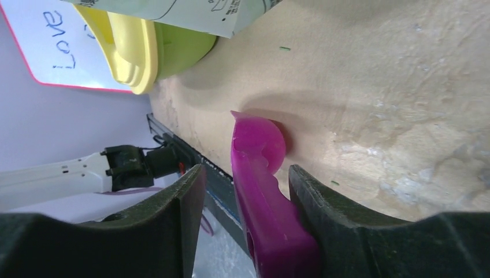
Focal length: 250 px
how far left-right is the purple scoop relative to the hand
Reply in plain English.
Best guess: 1.2 centimeters right.
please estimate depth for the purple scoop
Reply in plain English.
It's about 7.8 centimeters away.
